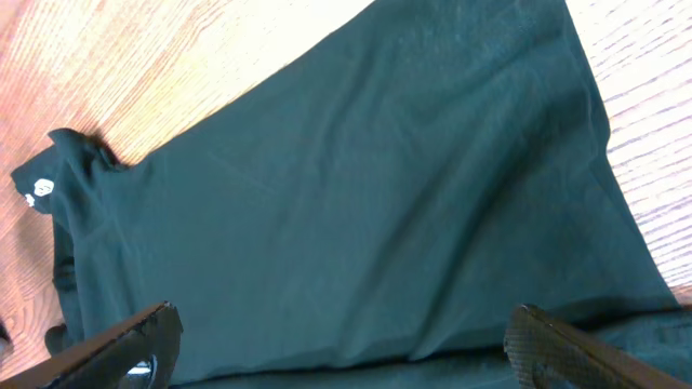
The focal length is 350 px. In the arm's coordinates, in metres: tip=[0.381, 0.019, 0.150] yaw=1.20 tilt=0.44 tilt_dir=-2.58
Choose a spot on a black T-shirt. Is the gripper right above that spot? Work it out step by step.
Black T-shirt: pixel (387, 201)
Where the gripper would land: (424, 207)
Offset right in the image ≈ -0.027 m
Offset up in the image ≈ 0.002 m
Image right, in the arm's axes = (cos(yaw), sin(yaw)) = (cos(1.20), sin(1.20)) = (0.362, 0.932)
Image up, in the arm's axes = (-sin(yaw), cos(yaw)) = (-0.932, 0.362)
Move = offset right * image right + offset up * image up = -0.027 * (0.362, 0.932) + 0.002 * (-0.932, 0.362) = (-0.012, -0.024) m
Goal = tip + move = (0.381, 0.019) + (-0.012, -0.024) = (0.369, -0.005) m
Length of the move = sqrt((-0.012)^2 + (-0.024)^2) = 0.027 m
Lined up (within 0.02 m)? 0.027 >= 0.02, so no
